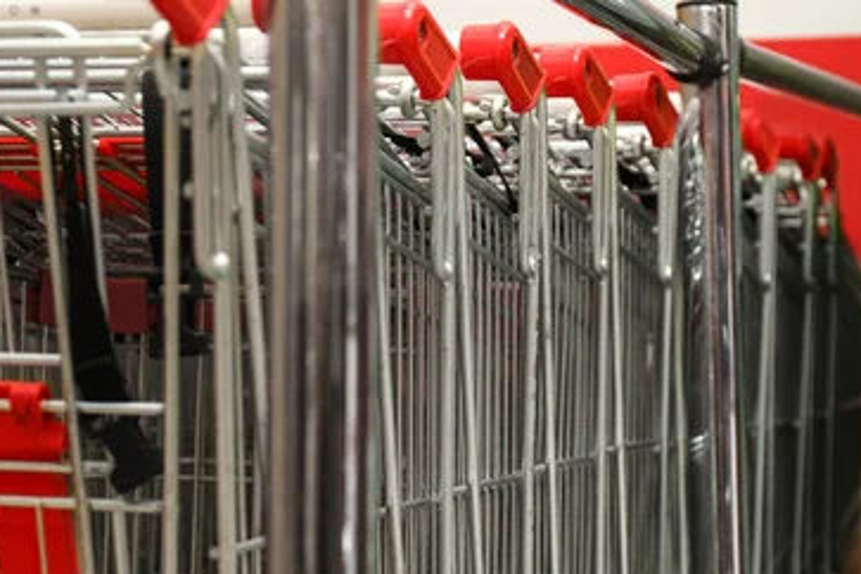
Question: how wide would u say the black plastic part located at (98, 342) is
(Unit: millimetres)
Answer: 25 millimetres wide.

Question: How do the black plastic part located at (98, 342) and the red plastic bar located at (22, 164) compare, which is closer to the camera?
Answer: The nearer one is the black plastic part.

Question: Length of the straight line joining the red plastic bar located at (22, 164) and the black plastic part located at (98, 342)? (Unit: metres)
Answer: Straight line: 0.329 metres.

